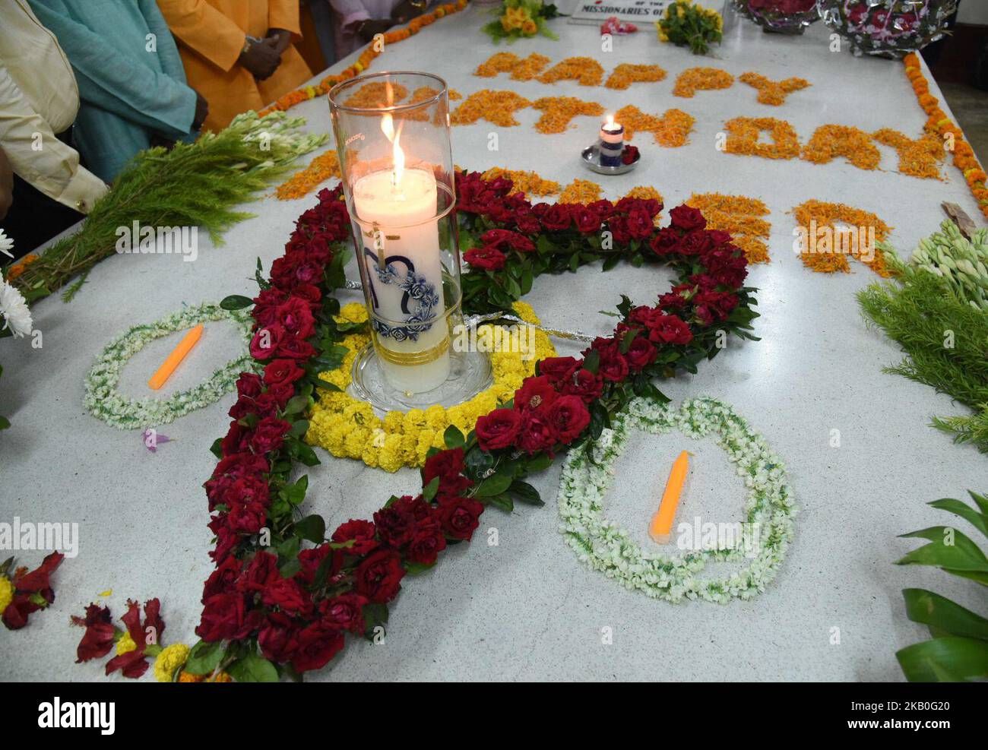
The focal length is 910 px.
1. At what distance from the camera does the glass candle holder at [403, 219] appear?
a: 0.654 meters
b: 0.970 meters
b: 0.970 meters
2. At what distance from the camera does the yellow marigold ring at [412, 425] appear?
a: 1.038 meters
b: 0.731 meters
a: 1.038 meters
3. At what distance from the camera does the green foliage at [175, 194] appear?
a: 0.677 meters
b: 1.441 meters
b: 1.441 meters
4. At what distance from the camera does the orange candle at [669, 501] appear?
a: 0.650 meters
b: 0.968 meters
b: 0.968 meters
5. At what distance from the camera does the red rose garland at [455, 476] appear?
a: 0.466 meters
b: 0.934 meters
b: 0.934 meters
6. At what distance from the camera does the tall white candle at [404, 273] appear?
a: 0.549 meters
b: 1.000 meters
b: 1.000 meters
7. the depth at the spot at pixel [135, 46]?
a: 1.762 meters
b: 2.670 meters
a: 1.762 meters
